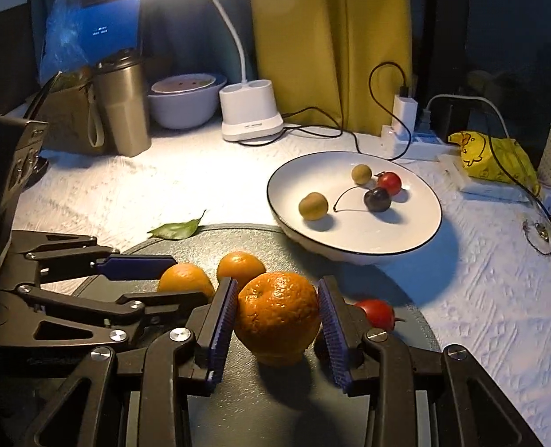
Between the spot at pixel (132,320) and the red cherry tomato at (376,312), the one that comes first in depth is the spot at pixel (132,320).
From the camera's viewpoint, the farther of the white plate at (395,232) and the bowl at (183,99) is the bowl.
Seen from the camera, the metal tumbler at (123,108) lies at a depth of 33cm.
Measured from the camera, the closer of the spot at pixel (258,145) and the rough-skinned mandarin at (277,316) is the rough-skinned mandarin at (277,316).
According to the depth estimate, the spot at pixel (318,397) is 15cm from the camera.
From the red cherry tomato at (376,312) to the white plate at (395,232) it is 11cm.
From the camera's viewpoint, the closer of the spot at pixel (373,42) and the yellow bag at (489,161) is the yellow bag at (489,161).
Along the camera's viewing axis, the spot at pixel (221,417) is 14cm out.
